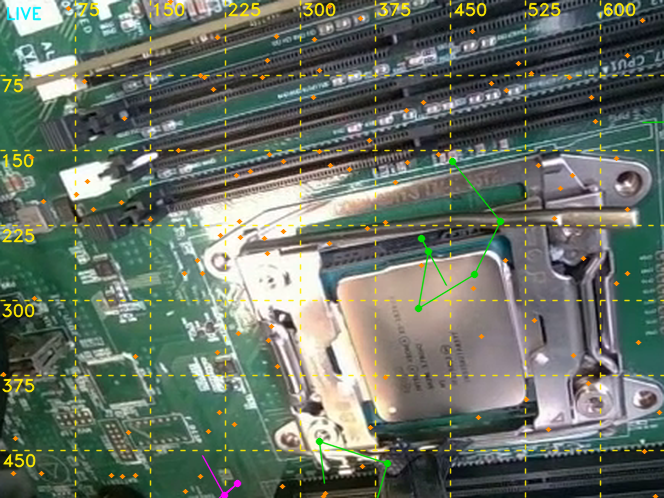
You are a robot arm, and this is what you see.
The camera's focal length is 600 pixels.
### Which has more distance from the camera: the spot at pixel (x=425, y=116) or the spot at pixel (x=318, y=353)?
I'd go with the spot at pixel (x=318, y=353).

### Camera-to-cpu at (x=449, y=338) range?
Its depth is about 5.4 inches.

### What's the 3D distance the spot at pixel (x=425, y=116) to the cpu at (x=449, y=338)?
Best guess: 2.0 inches.

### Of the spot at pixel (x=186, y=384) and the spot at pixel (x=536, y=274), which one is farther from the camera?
The spot at pixel (x=186, y=384) is further.

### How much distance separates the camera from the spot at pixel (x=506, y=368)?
Close to 5.4 inches.

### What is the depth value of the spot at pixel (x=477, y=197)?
About 5.1 inches from the camera.

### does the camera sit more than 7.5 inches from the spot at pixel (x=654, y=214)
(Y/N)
N.

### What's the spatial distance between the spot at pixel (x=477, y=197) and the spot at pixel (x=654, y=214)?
I get 1.5 inches.

